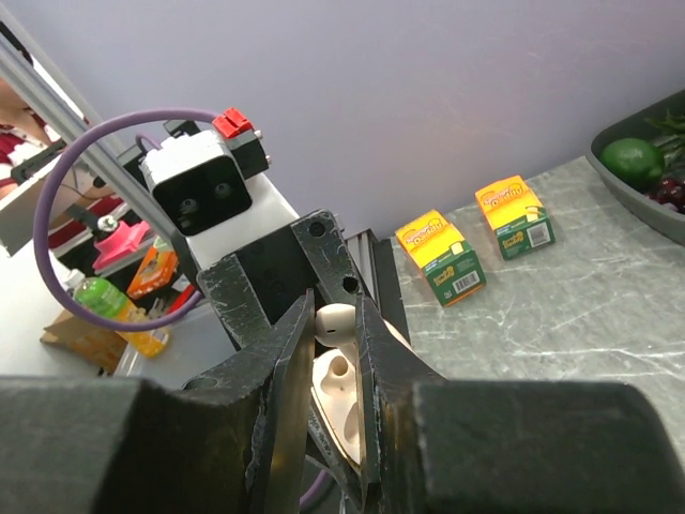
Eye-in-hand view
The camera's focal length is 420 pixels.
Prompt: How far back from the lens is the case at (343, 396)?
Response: 15.7 cm from the camera.

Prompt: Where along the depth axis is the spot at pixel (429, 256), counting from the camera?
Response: About 56.7 cm from the camera.

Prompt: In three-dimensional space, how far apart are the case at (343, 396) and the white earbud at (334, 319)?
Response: My estimate is 3.4 cm.

